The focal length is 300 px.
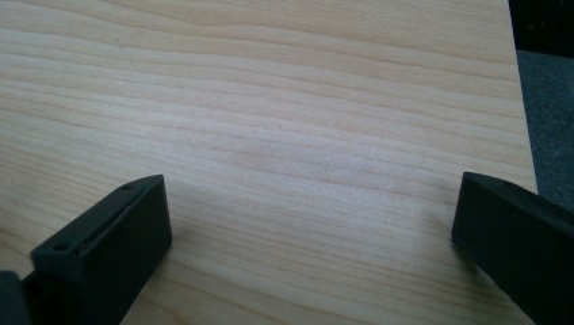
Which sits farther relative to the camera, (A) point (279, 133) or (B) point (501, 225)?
(A) point (279, 133)

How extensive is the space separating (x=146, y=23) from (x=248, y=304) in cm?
16.4

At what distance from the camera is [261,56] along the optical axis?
16.2 centimetres

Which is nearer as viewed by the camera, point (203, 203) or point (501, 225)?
point (501, 225)

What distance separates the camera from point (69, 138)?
14.2cm

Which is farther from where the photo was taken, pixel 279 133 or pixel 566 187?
pixel 566 187

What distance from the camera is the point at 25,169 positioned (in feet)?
0.448

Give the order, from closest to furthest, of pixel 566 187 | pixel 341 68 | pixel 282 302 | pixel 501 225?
1. pixel 501 225
2. pixel 282 302
3. pixel 341 68
4. pixel 566 187

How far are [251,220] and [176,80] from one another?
0.086m

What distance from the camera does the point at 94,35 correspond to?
0.556 feet

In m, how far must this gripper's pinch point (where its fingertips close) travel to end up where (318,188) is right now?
0.020

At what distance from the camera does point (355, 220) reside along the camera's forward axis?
125 millimetres

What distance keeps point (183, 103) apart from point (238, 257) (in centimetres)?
8.2

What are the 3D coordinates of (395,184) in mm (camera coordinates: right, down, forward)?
(49, 10, 131)

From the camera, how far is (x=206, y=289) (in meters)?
0.116

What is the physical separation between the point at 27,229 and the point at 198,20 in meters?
0.136

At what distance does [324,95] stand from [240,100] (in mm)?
43

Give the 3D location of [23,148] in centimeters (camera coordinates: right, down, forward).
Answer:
(-12.7, -0.7, 14.1)

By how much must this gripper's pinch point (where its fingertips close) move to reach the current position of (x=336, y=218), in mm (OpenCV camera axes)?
(12, 18, 13)

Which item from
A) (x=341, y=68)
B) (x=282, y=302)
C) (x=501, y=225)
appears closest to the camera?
(x=501, y=225)

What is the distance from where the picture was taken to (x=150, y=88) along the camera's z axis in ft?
0.504

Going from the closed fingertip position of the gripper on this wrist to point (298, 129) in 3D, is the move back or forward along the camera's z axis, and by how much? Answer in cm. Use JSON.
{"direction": "forward", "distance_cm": 3.0}

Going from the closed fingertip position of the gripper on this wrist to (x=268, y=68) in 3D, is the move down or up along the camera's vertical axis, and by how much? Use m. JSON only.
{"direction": "up", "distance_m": 0.057}

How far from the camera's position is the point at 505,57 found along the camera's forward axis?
16.1 centimetres

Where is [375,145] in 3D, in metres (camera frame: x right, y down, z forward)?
(0.042, -0.008, 0.139)

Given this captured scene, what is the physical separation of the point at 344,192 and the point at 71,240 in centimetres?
9.9

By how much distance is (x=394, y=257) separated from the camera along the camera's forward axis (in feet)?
0.390
